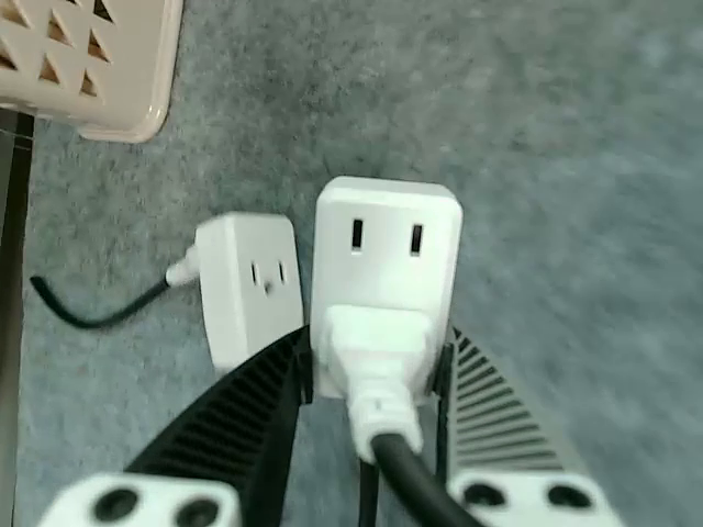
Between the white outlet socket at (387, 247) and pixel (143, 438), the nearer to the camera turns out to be the white outlet socket at (387, 247).
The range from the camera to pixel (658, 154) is 0.12 meters.
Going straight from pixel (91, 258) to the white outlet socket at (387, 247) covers 0.18 meters.
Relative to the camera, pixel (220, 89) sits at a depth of 0.19 meters.
